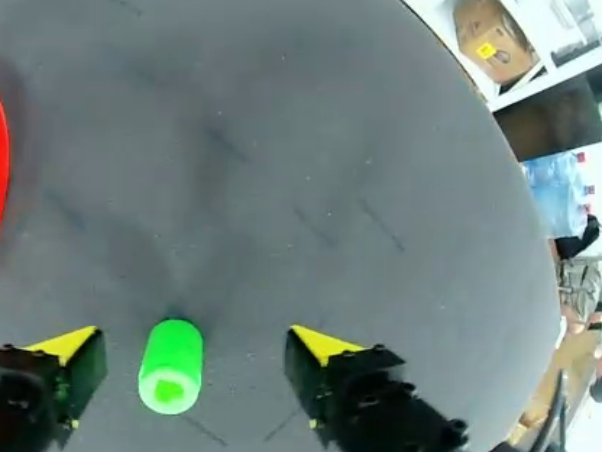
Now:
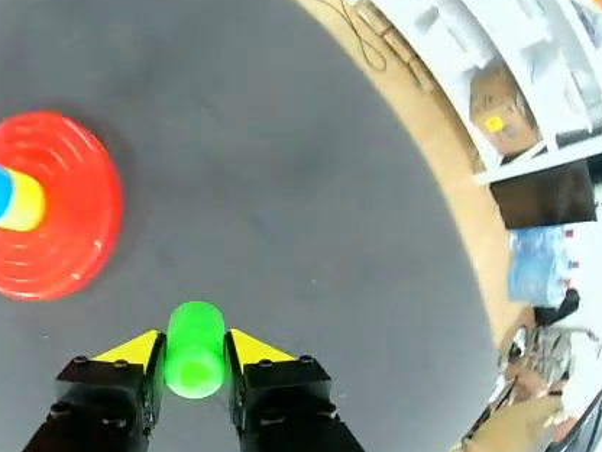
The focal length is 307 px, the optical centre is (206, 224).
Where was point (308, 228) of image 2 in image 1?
[297, 132]
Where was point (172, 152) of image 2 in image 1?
[71, 64]
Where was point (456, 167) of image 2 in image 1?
hidden
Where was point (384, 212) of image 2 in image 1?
[406, 104]
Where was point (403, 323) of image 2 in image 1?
[463, 269]
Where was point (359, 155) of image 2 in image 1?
[350, 31]
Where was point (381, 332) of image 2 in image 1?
[437, 287]
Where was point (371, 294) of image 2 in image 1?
[415, 230]
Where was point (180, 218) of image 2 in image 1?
[85, 149]
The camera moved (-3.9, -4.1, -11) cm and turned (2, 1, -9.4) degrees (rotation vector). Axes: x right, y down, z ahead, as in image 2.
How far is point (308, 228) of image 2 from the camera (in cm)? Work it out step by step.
Match in image 1: (297, 132)
Lens distortion: too large to triangulate
Depth by eye ≈ 27.5 cm
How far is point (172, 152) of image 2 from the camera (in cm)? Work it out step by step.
Match in image 1: (71, 64)
Lens distortion: too large to triangulate
Depth by eye ≈ 26.9 cm
